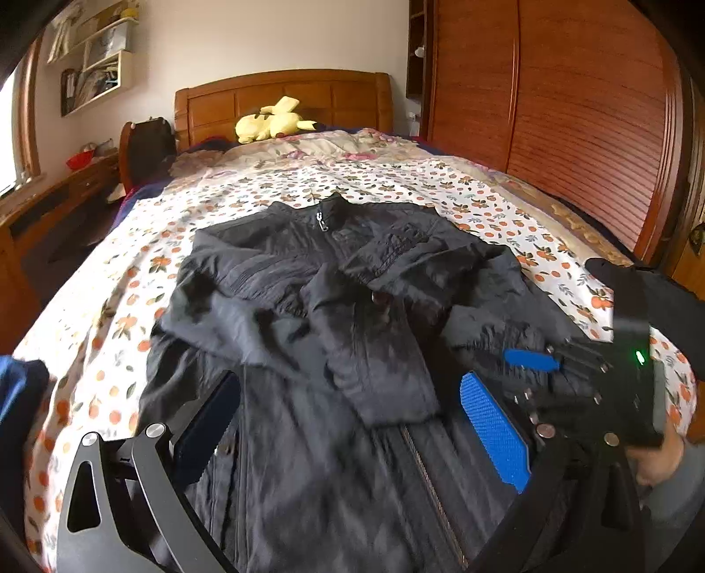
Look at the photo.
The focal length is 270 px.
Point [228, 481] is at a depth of 0.162m.
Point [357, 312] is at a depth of 0.231m.
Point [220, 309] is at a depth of 0.315m.
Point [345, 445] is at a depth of 0.191m.
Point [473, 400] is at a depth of 0.098m.
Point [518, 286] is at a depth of 0.343m.
